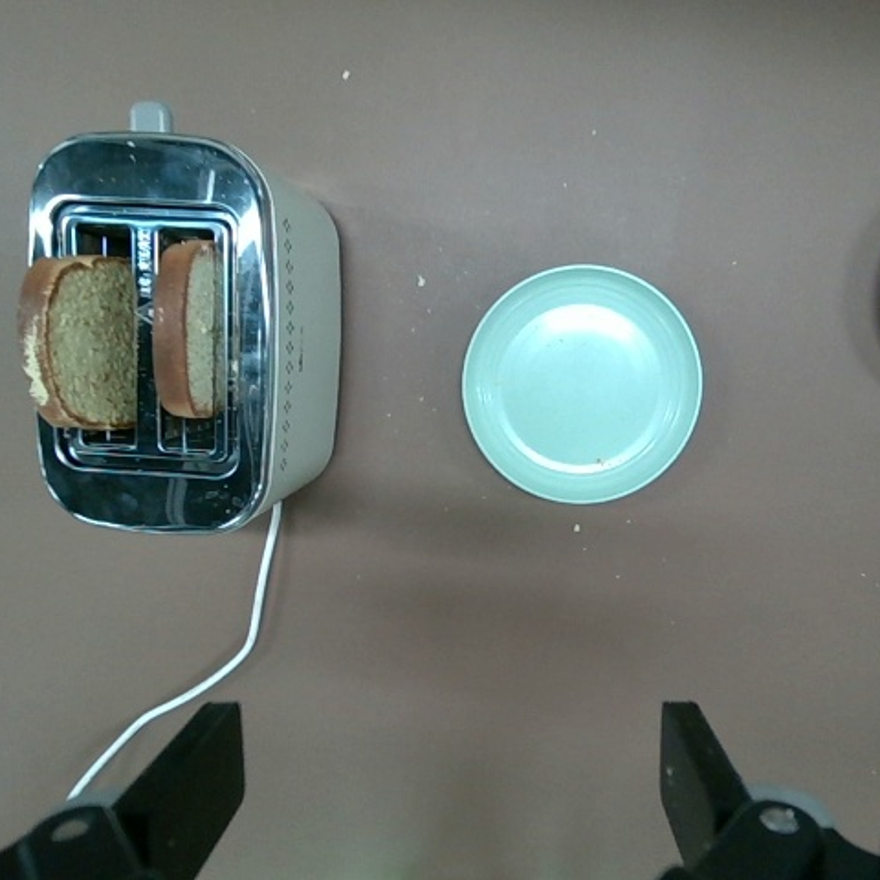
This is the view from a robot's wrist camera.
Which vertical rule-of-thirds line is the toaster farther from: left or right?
Right
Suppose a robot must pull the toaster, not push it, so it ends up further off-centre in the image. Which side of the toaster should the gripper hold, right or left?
Left
